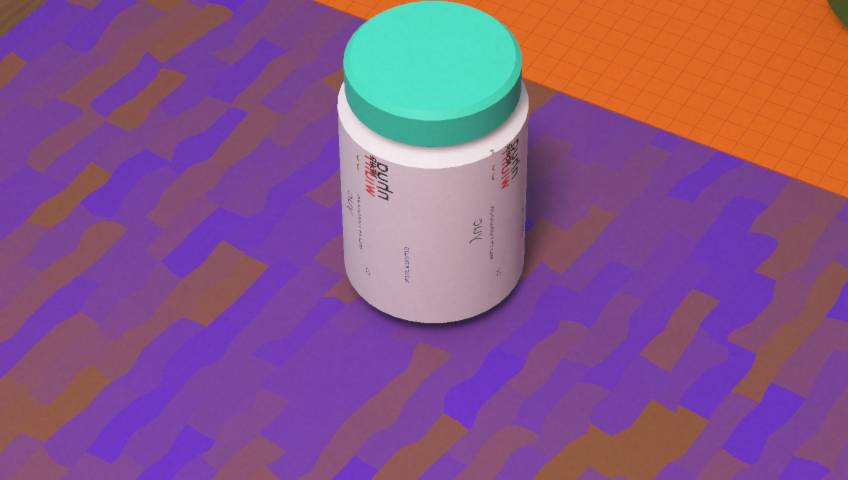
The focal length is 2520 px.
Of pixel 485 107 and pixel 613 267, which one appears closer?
pixel 485 107

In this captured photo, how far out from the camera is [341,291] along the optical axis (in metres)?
0.849

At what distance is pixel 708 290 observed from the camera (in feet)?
2.781

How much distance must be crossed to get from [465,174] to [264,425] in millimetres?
105

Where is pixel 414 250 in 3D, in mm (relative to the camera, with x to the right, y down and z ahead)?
(-3, 3, 806)

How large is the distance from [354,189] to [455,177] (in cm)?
3.9

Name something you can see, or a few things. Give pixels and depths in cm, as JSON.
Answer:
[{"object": "jar", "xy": [433, 161], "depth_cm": 77.9}]

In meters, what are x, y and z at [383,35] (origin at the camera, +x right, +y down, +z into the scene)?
(-0.013, -0.064, 0.793)

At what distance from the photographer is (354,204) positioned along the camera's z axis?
0.810 metres

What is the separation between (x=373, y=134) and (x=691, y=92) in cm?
17.4

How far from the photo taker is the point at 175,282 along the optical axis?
33.54 inches

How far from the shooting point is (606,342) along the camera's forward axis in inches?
32.74

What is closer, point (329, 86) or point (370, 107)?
point (370, 107)

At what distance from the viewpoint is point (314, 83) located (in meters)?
0.921

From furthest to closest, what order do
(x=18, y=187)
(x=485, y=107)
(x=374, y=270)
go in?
(x=18, y=187)
(x=374, y=270)
(x=485, y=107)

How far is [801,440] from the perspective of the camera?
80.2 centimetres

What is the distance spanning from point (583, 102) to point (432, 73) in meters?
0.144

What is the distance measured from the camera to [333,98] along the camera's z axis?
91.6 cm
